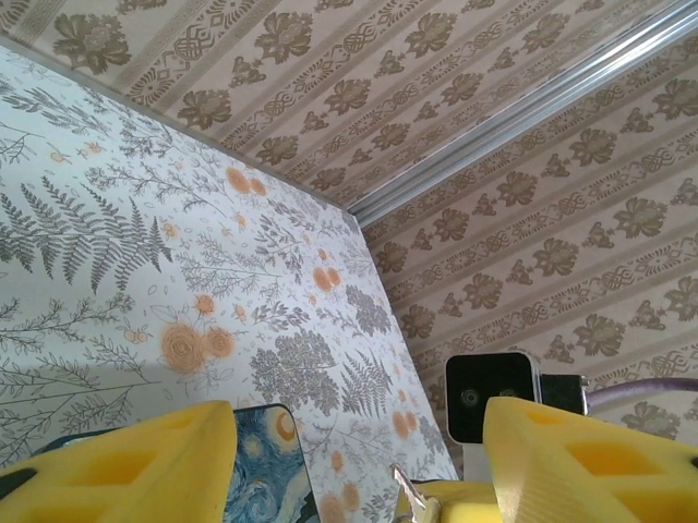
Q1. How long would a straight line from pixel column 191, row 485 to pixel column 47, row 40 be (centimetres)?
A1. 48.9 cm

Q2. How do pixel column 191, row 485 and pixel column 552, row 283 compare, which is closer to the camera?
A2. pixel column 191, row 485

Q3. Of the two, pixel column 146, row 86 and pixel column 376, row 72, which is closest to the camera?
A3. pixel column 146, row 86

